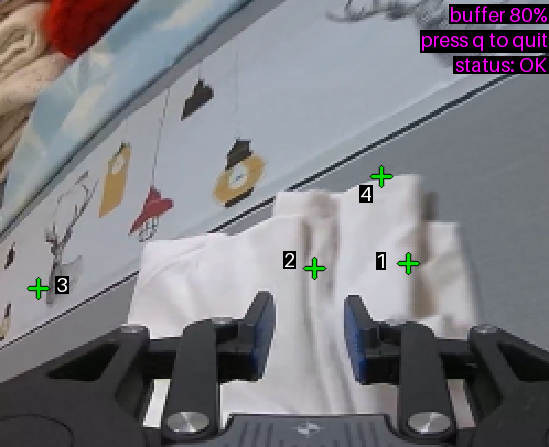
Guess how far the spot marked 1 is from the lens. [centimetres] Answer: 21.8
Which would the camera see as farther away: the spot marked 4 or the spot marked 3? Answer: spot marked 3
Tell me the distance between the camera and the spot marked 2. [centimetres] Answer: 22.4
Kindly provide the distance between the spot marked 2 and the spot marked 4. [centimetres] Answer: 9.8
